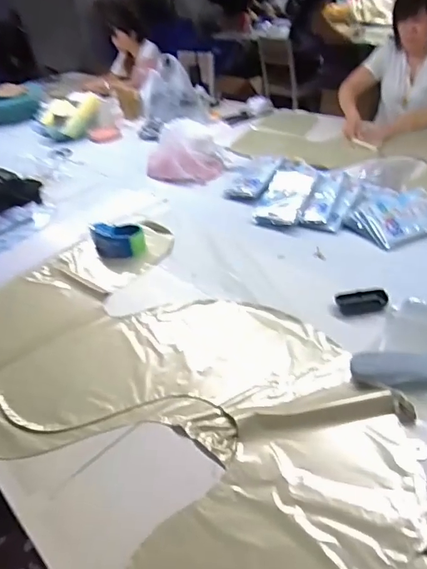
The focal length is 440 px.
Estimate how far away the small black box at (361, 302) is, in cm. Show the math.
Edge pixels: (336, 306), (388, 298)
Real size ≈ 11.8 cm
Size in the image = √((388 − 336)² + (306 − 298)²) = 53 px
Distance = focal length × real size / size in the image = 440 × 11.8 / 53 = 98.0 cm
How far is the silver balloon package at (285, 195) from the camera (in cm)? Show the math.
Edge pixels: (297, 170), (271, 226)
Real size ≈ 18.9 cm
Size in the image = √((297 − 271)² + (226 − 170)²) = 62 px
Distance = focal length × real size / size in the image = 440 × 18.9 / 62 = 134.1 cm
